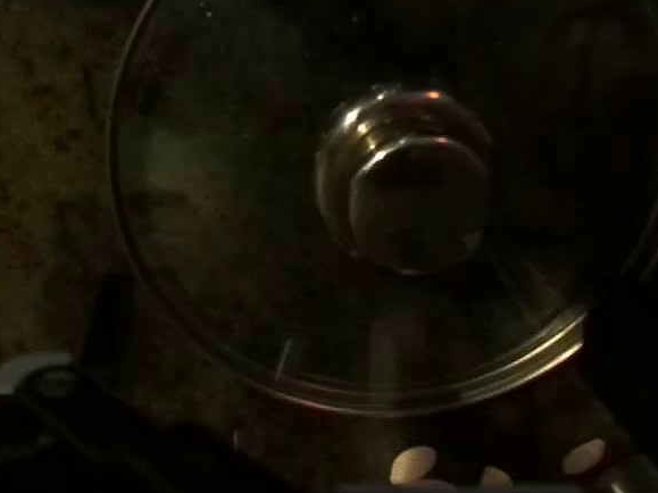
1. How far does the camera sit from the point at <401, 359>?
32.5 cm.
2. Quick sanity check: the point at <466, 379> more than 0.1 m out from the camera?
Yes.
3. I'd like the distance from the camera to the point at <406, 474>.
33.9 cm.
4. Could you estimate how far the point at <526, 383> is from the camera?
33.3 cm.
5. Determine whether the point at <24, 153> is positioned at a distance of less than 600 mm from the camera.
Yes.
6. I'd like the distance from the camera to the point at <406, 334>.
32.2 cm.
